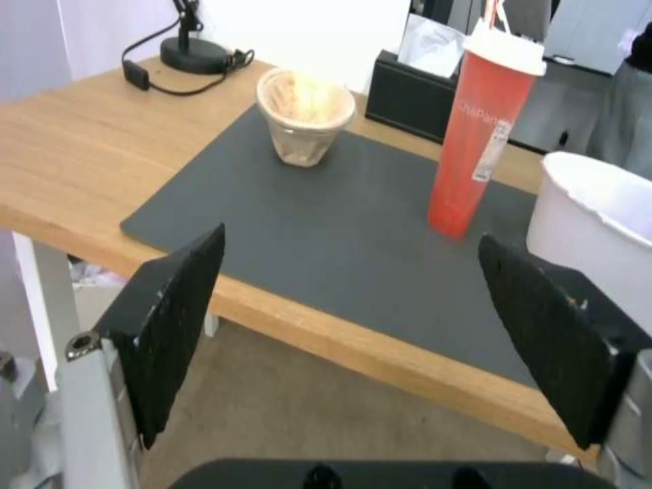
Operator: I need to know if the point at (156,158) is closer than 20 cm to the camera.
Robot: No
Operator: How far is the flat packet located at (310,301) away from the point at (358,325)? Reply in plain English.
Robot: I can't spot any flat packet.
